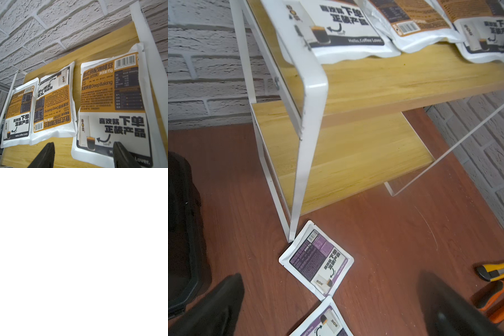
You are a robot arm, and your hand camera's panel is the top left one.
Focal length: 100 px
<question>I need the distance from the fingertips to the bagged coffee beans @ (x=53, y=102).</question>
<answer>approx 0.100 m</answer>
